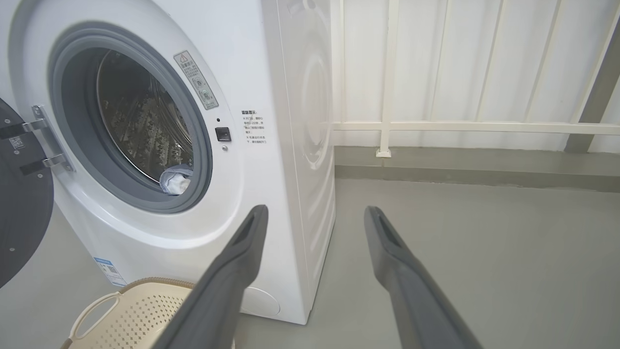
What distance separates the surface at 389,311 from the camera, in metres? The camera is 0.585 metres from the surface at 389,311.
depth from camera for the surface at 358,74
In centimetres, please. 124.4 centimetres.
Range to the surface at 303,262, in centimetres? It's 49.9 centimetres away.
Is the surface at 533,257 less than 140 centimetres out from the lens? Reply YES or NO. YES.
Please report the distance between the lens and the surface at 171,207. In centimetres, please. It's roughly 49.3 centimetres from the lens.
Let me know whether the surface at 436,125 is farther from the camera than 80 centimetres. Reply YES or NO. YES.
